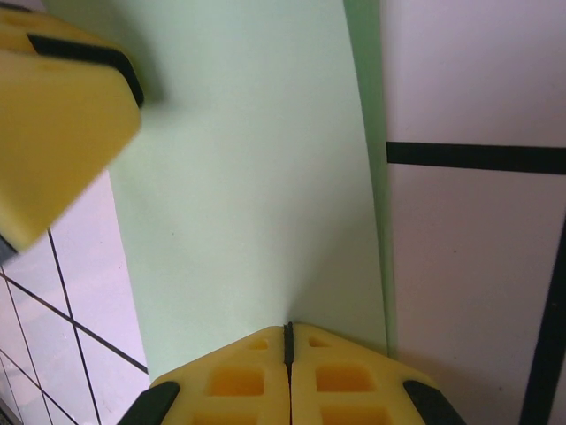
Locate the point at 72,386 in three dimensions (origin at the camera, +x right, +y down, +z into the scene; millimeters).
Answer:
(-138, 112, 227)

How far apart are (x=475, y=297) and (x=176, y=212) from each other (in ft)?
0.270

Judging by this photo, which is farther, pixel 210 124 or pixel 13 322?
pixel 13 322

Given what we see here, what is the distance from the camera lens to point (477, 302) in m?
0.064

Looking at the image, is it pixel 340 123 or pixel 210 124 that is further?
pixel 210 124

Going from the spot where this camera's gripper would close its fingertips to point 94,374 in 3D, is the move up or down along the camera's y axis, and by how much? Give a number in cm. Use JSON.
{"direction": "down", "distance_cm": 5.4}

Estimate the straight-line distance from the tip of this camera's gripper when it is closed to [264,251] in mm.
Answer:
26

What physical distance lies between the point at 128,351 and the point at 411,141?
0.154 m

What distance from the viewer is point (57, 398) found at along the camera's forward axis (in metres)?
0.258

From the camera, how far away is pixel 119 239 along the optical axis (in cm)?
13.4

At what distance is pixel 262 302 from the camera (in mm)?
97

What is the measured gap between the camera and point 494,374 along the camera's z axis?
0.215 feet

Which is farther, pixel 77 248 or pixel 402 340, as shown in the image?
pixel 77 248

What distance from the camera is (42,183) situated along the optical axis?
0.070m

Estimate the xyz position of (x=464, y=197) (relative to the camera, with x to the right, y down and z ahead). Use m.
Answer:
(0.031, -0.003, 0.060)

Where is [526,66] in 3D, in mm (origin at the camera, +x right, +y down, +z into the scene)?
(36, -22, 50)

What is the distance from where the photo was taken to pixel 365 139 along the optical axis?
6.7 cm

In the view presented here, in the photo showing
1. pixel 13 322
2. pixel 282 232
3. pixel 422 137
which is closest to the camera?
pixel 422 137

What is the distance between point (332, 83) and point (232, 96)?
27 millimetres

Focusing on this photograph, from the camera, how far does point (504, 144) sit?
5.5 cm

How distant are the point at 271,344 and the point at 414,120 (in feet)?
0.181

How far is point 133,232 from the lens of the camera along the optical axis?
12.6 centimetres

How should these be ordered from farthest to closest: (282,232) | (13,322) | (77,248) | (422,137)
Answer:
(13,322)
(77,248)
(282,232)
(422,137)

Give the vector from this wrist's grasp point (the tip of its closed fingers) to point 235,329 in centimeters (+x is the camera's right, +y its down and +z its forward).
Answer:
(-1.7, 0.0, 1.4)

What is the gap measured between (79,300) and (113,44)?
136 millimetres

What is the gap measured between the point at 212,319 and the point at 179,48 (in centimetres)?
8.0

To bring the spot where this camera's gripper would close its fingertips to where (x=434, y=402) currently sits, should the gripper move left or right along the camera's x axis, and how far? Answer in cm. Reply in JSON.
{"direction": "right", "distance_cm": 2.3}
